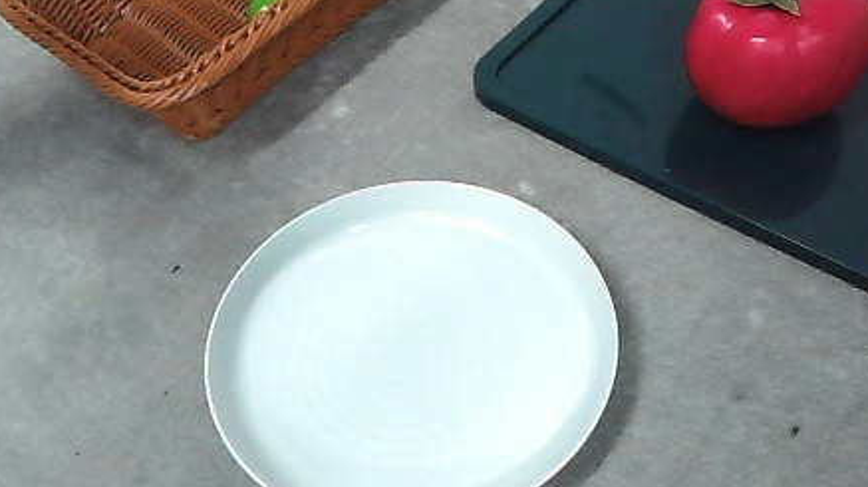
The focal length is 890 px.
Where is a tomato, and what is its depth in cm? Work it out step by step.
Position in the image: (783, 32)
Edges: (698, 10), (862, 69)
Size in pixels = √((862 - 698)² + (69 - 10)²) = 174 px
Real size ≈ 7.5 cm
Depth = focal length × real size / size in pixels = 890 × 7.5 / 174 = 38.4 cm
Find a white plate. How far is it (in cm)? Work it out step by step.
Position in the image: (414, 352)
Edges: (205, 356), (616, 356)
Size in pixels = 616 - 205 = 411 px
Real size ≈ 18.3 cm
Depth = focal length × real size / size in pixels = 890 × 18.3 / 411 = 39.6 cm
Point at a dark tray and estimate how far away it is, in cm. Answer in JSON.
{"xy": [590, 72], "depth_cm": 48.8}
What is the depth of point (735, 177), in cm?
42.8
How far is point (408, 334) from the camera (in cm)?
41.8
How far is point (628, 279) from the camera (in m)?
0.41
